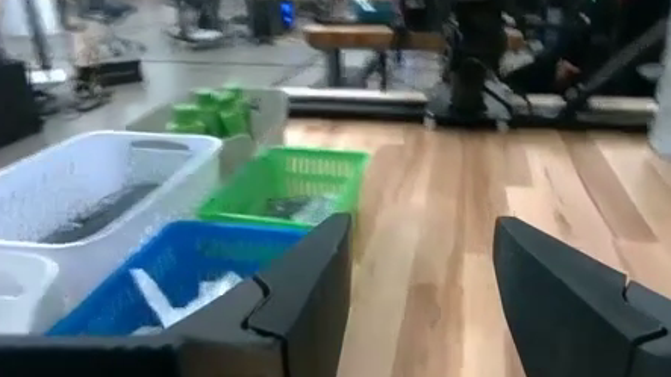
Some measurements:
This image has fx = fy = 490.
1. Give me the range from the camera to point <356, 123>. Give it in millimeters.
769 millimeters.
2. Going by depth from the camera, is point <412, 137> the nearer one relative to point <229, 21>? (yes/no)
Yes.
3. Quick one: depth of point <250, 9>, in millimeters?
4696 millimeters.
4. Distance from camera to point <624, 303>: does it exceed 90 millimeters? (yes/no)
No.
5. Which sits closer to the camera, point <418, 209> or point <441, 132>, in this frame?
Point <418, 209>.
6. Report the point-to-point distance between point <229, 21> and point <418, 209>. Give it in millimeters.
4699 millimeters.
